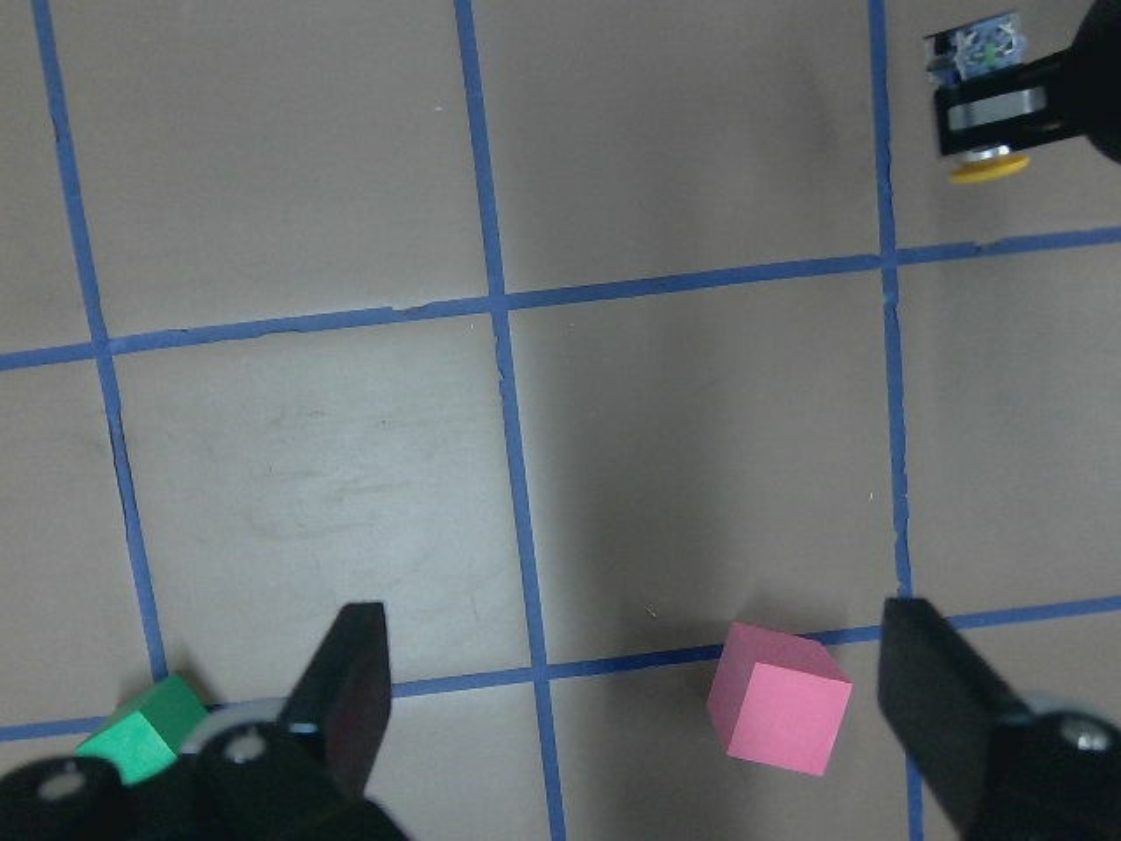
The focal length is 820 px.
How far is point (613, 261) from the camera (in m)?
0.495
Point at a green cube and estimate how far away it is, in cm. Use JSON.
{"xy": [142, 736], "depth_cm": 47.3}
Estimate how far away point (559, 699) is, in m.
0.531
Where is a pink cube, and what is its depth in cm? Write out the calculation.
Position in the image: (780, 692)
Opposite edges: (715, 680), (841, 719)
Apparent span = √((841 − 715)² + (719 − 680)²) = 132 px
Actual span ≈ 7.8 cm
Distance = focal length × actual span / apparent span = 820 × 7.8 / 132 = 48.5 cm
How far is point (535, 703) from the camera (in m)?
0.531
